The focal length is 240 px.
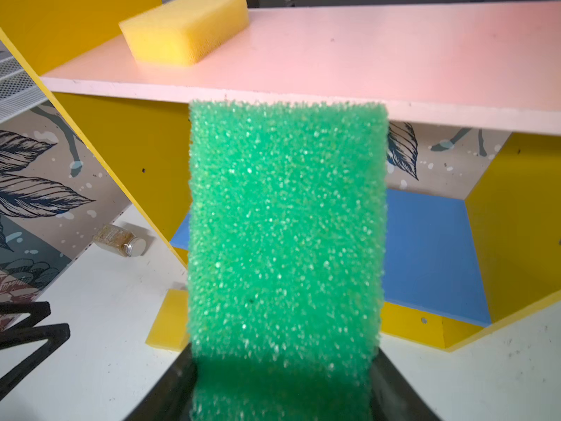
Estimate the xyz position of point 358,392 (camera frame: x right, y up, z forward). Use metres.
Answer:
(0.027, -0.058, 0.082)

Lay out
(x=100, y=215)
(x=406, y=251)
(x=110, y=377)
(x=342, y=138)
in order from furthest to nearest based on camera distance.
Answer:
(x=100, y=215) > (x=110, y=377) > (x=406, y=251) > (x=342, y=138)

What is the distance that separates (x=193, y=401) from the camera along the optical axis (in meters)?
0.078

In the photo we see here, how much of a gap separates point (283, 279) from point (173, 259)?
56.0 cm

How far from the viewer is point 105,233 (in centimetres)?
57.2

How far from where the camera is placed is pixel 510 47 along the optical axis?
0.170 m

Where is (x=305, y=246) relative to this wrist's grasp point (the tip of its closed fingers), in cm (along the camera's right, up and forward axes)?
(0.9, 3.8, -1.6)

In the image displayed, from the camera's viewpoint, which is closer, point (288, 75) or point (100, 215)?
point (288, 75)

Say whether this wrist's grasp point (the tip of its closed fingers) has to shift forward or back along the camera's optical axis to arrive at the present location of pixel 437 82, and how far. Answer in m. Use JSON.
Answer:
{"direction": "forward", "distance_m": 0.056}

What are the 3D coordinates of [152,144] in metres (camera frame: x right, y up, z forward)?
(-0.192, 0.093, 0.355)

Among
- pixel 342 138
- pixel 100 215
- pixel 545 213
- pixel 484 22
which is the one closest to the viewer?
pixel 342 138

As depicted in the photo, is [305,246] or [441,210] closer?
[305,246]

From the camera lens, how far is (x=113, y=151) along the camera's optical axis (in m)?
0.298

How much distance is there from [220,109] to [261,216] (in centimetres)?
3.5

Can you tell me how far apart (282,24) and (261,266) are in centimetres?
26.1

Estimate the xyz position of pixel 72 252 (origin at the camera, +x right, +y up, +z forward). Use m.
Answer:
(-0.566, -0.107, 0.648)

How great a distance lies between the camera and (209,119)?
0.077 meters

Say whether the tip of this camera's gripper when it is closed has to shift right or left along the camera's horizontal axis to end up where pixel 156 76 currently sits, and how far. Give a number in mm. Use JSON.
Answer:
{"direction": "left", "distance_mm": 102}

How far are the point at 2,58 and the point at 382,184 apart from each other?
697 millimetres

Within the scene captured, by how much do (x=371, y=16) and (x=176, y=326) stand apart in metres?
0.528

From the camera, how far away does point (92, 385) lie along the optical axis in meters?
0.431

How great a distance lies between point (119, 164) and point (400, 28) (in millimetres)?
347

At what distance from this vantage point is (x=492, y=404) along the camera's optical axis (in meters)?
0.360

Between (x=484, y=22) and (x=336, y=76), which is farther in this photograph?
(x=484, y=22)

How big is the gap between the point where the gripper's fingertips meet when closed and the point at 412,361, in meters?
0.426

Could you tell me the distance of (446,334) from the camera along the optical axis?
40.3 centimetres

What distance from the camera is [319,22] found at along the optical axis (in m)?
0.239
